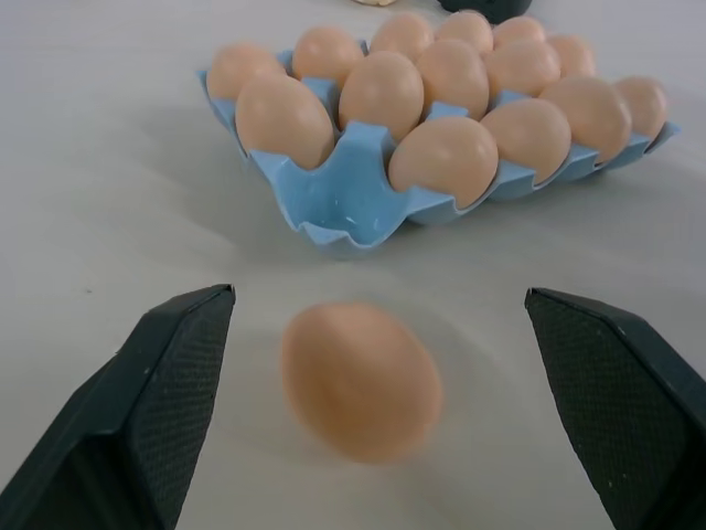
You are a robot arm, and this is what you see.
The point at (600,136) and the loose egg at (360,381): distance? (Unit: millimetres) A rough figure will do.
166
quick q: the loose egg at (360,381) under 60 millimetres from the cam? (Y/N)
N.
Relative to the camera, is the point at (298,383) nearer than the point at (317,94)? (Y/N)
Y.
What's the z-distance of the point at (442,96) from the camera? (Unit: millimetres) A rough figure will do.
199
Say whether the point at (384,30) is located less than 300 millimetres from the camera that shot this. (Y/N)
Y.
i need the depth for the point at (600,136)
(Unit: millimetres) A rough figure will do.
197
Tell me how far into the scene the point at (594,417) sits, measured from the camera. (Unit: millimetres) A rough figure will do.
77
